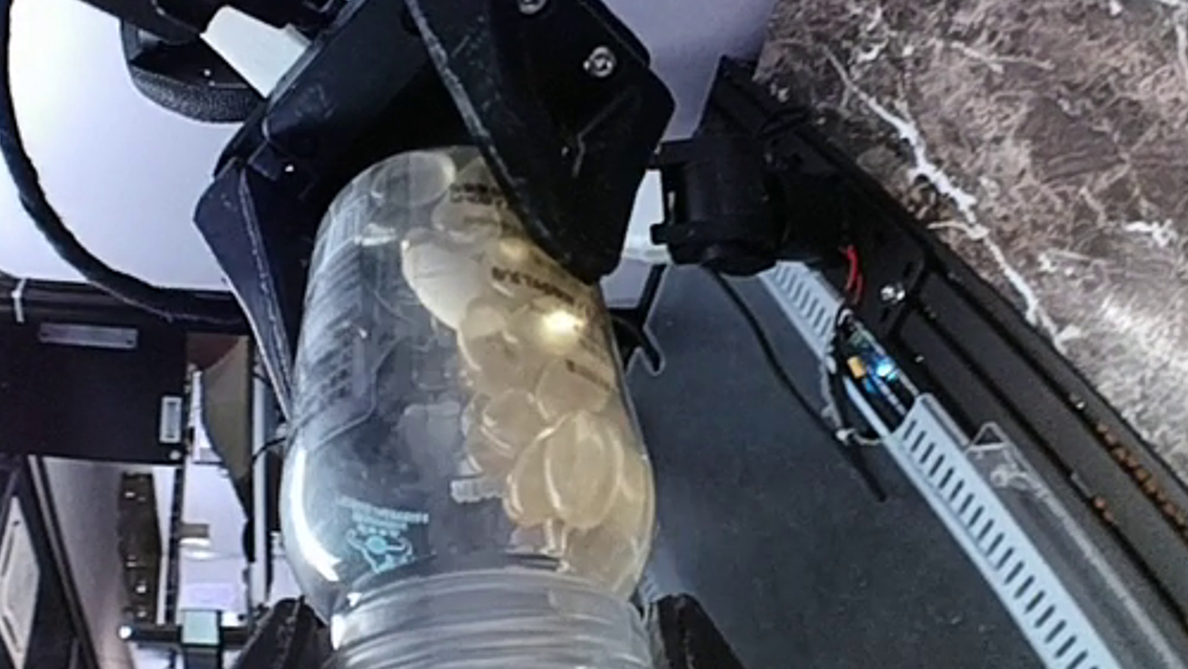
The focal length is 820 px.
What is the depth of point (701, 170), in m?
0.485
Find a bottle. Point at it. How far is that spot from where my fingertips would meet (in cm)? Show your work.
Where the fingertips would meet: at (484, 636), depth ≈ 9.4 cm
Bottle: at (470, 477), depth ≈ 8.8 cm
Forward = object depth - fingertip depth = 8.8 - 9.4 = -0.6 cm
Right of the fingertips ≈ -0.2 cm
Down from the fingertips ≈ -2.4 cm
Straight-line distance = sqrt(forward^2 + right^2 + down^2) = sqrt((-0.6)^2 + (-0.2)^2 + (-2.4)^2) = 2.5 cm
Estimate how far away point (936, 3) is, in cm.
45.4
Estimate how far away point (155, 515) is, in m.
4.097
